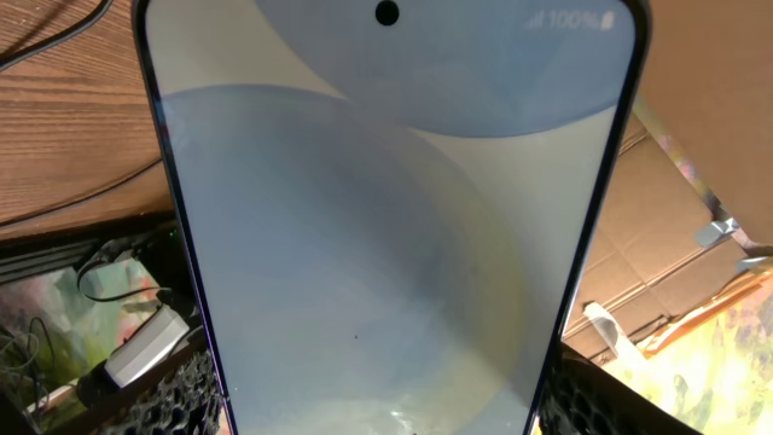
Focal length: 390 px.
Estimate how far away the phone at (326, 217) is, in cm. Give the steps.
Actual size ≈ 7.9 cm
Endpoints: (179, 217), (597, 217)
Size in pixels = 597 − 179 = 418 px
Distance from the camera = focal length × actual size ÷ size in pixels = 390 × 7.9 ÷ 418 = 7.4 cm
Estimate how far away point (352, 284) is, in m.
0.08
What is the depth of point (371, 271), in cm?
8.0
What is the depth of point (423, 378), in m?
0.09
